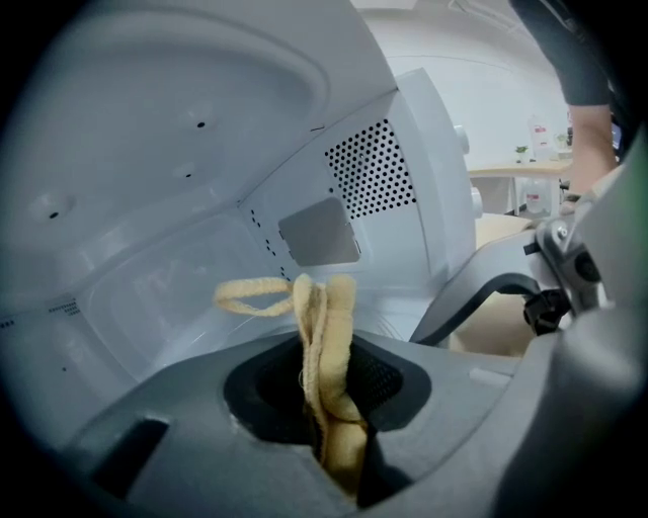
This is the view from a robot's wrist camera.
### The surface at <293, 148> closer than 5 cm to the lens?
no

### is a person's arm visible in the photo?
yes, at the upper right

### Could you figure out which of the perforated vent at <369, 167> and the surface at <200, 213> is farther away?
Looks like the surface at <200, 213>.

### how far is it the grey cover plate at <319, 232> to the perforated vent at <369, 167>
8.2 cm or so.

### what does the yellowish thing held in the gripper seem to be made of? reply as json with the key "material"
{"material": "fabric"}

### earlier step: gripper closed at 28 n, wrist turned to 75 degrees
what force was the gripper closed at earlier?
28 n

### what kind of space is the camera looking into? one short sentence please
it's looking into the inside of a white appliance-like box, with a room visible off to the right.

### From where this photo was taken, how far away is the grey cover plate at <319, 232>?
Estimated at 16.3 cm.

